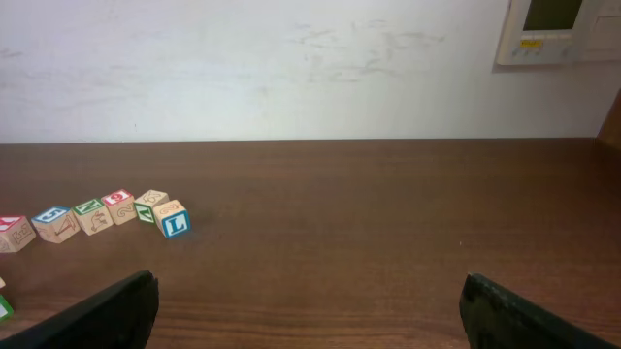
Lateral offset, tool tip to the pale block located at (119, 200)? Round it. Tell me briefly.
About 24 centimeters to the left, I think.
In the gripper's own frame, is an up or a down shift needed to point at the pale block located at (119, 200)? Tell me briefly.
You'd move down.
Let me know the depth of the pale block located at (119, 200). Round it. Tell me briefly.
The pale block located at (119, 200) sits about 40 centimeters away.
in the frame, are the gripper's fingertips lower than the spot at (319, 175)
Yes.
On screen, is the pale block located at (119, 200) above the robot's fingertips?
Yes.
